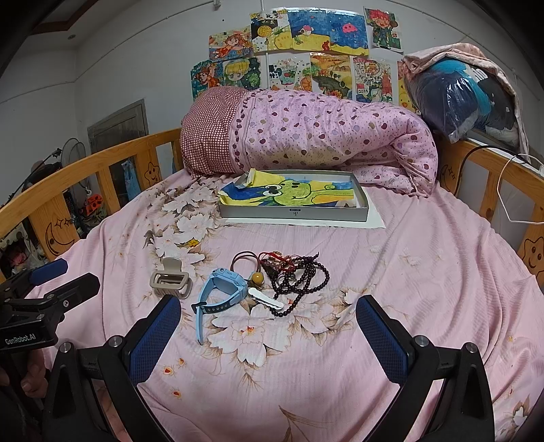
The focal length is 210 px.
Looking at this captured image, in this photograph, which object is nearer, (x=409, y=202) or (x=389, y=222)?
(x=389, y=222)

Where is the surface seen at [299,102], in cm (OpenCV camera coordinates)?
(10.7, -46.9, 61.9)

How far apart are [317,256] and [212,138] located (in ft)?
1.879

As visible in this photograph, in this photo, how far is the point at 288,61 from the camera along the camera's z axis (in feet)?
3.159

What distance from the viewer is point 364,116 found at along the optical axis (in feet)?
1.613

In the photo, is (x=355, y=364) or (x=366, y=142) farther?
(x=366, y=142)

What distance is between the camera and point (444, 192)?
460mm

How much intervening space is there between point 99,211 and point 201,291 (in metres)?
2.233

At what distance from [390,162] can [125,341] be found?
74.2 centimetres

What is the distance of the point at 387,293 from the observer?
254mm

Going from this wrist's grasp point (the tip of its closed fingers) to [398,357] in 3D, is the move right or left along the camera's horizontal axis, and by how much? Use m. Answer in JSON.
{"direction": "right", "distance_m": 0.049}

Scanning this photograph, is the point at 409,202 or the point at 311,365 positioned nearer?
the point at 311,365

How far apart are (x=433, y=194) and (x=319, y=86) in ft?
3.262

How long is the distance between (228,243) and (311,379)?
0.939ft

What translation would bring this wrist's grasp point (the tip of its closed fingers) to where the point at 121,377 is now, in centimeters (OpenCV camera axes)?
(-4.9, 1.0, -8.5)

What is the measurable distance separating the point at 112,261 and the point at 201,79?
4.476 ft

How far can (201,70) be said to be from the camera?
3.442ft

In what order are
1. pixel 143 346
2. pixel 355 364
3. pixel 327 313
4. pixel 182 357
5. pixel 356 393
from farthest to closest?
pixel 327 313, pixel 182 357, pixel 355 364, pixel 356 393, pixel 143 346

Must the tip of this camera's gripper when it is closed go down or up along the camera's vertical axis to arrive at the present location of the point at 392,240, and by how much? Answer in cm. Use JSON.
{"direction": "up", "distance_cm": 2.9}

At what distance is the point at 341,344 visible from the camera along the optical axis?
0.664 ft

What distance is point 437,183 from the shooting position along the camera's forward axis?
0.506 m

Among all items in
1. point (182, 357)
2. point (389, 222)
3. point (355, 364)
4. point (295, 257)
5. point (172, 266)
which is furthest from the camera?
point (389, 222)

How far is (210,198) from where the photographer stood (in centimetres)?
61.2

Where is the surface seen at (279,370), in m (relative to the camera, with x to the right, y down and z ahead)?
(0.012, 0.142, 0.190)

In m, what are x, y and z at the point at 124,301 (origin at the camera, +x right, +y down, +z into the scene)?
(-0.230, 0.104, 0.267)

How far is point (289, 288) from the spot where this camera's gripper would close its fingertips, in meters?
0.172

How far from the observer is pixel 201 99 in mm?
730
